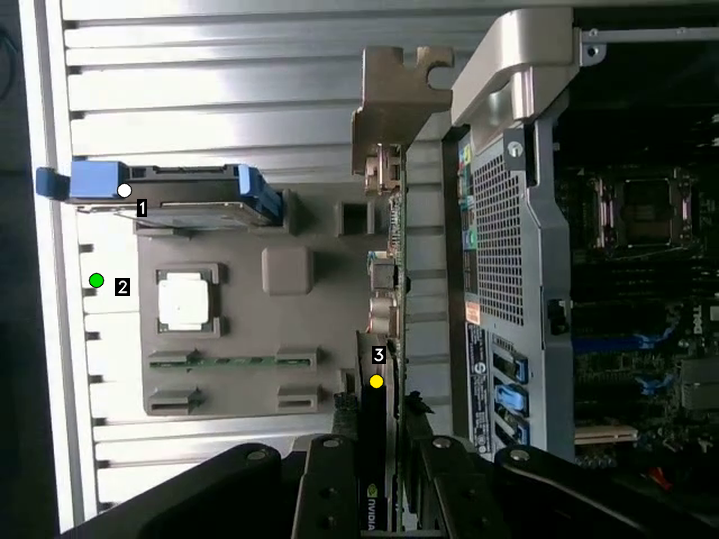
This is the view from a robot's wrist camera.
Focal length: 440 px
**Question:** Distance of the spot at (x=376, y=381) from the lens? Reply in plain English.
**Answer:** From where the picture was taken, the spot at (x=376, y=381) is about 14.1 cm away.

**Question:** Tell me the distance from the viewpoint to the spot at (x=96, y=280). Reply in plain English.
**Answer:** The camera is separated from the spot at (x=96, y=280) by 40.1 cm.

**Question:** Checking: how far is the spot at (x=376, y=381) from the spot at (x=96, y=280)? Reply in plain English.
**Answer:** A straight line from the spot at (x=376, y=381) to the spot at (x=96, y=280) would be 35.9 cm long.

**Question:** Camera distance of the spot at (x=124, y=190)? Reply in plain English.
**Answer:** The spot at (x=124, y=190) has a depth from the camera of 24.6 cm.

